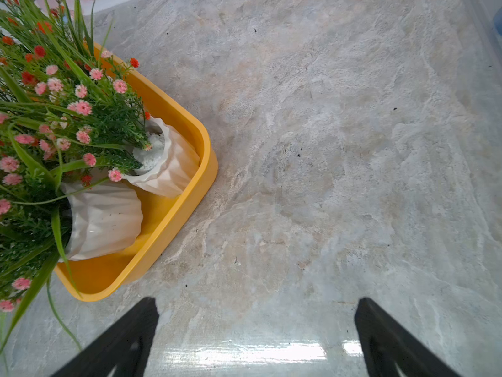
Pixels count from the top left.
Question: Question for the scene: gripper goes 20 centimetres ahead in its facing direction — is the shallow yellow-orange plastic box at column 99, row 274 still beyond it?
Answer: No.

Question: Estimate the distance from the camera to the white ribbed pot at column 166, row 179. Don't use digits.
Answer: Twenty-nine centimetres.

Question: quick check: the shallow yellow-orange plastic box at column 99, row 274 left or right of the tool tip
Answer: Left.

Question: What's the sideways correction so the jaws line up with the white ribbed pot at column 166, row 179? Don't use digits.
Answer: Left by thirteen centimetres.

